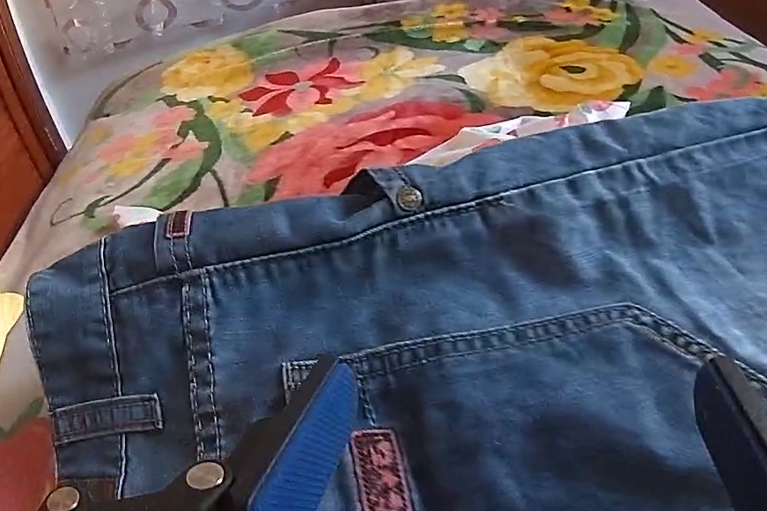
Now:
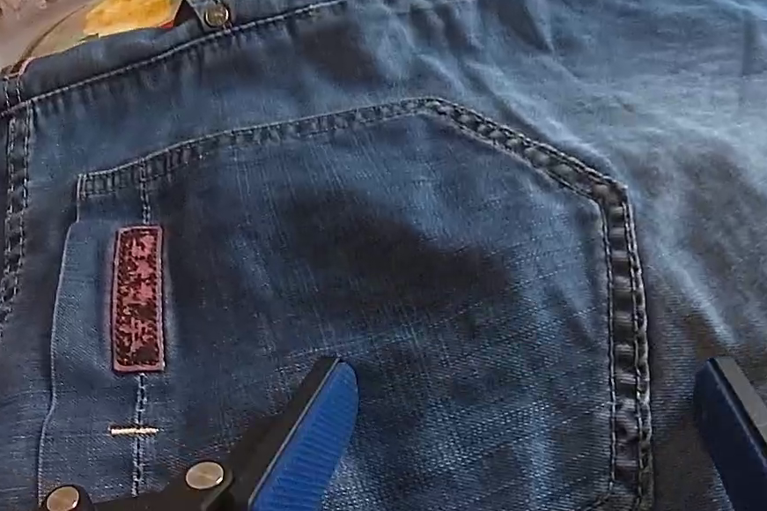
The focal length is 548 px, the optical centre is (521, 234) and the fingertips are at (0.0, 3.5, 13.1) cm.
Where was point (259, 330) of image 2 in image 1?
out of view
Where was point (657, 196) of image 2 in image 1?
out of view
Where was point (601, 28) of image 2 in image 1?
[752, 214]
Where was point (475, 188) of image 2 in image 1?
[687, 407]
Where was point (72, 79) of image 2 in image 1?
[254, 252]
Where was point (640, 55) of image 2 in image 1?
out of view
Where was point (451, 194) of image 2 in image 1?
[670, 413]
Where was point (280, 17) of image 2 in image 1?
[472, 203]
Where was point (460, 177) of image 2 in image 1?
[674, 395]
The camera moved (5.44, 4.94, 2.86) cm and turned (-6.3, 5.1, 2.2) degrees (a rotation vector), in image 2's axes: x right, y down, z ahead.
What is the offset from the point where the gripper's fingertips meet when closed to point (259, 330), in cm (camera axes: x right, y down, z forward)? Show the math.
Same point in image 1: out of view, so can't triangulate
Depth by eye ≈ 12.2 cm
Right of the camera ≈ -6.4 cm
Down from the camera ≈ 2.4 cm
From the fingertips = (right, down, depth) - fingertips = (-6.4, 2.4, 12.2) - (0.0, 3.5, 13.1) = (-6.4, -1.1, -0.9) cm
Between the fingers? no
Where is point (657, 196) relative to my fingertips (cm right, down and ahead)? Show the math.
Same point in image 1: out of view, so can't triangulate
Depth by eye ≈ 15.0 cm
Right of the camera = (x - centre x) × depth / focal length = (657 - 521) × 15.0 / 548 = 3.7 cm
Down from the camera = (y - centre y) × depth / focal length = (196 - 234) × 15.0 / 548 = -1.0 cm
From the fingertips = (right, down, depth) - fingertips = (3.7, -1.0, 15.0) - (0.0, 3.5, 13.1) = (3.7, -4.5, 1.9) cm
Between the fingers? no
